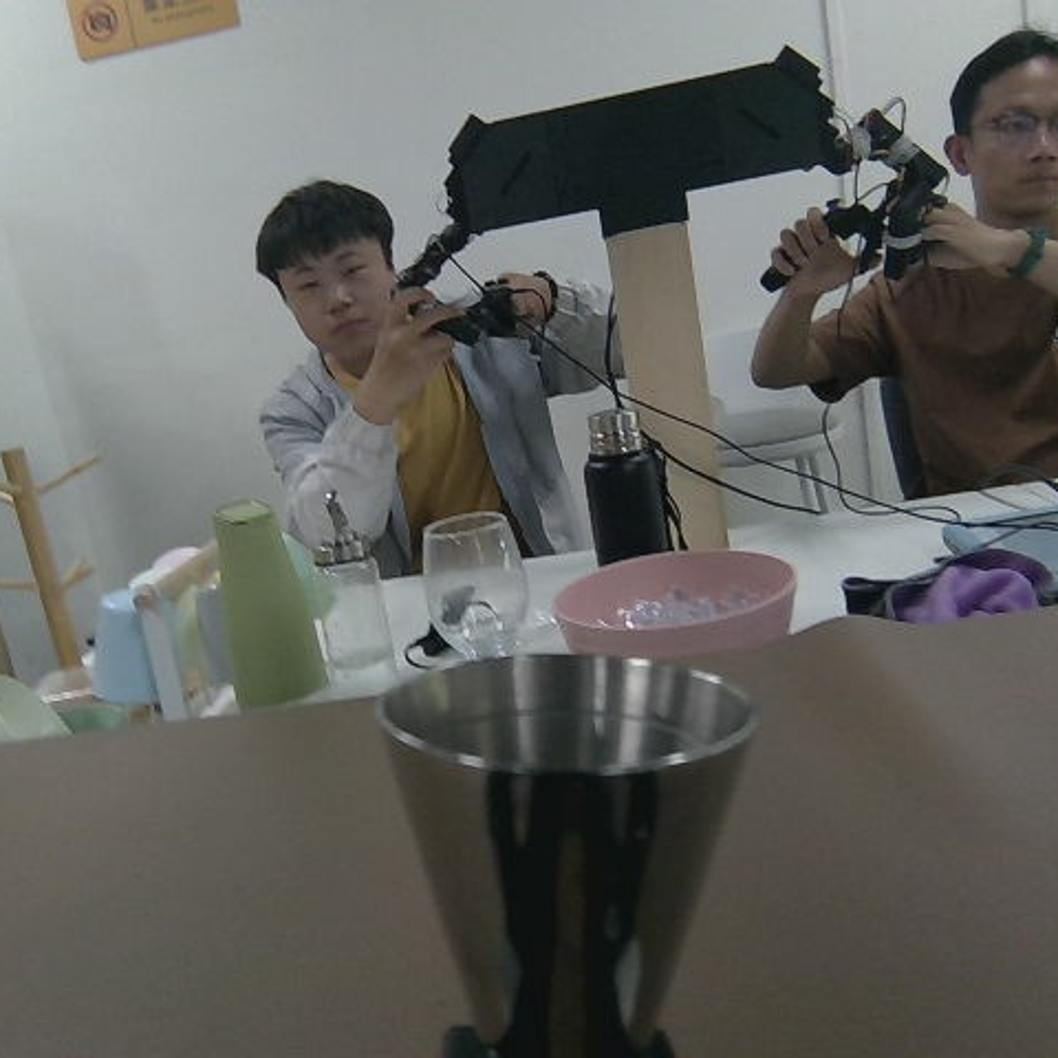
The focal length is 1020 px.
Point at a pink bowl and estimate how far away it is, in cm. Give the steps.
Location: (741, 589)
Opposite edges: (554, 605), (792, 605)
Apparent size = 792 - 554 = 238 px
Real size ≈ 19.6 cm
Distance from the camera = focal length × real size / apparent size = 1020 × 19.6 / 238 = 84.0 cm
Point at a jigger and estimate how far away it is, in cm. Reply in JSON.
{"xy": [585, 920], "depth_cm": 20.4}
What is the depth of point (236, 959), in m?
0.436
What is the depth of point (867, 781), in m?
0.480
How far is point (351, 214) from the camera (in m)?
1.281
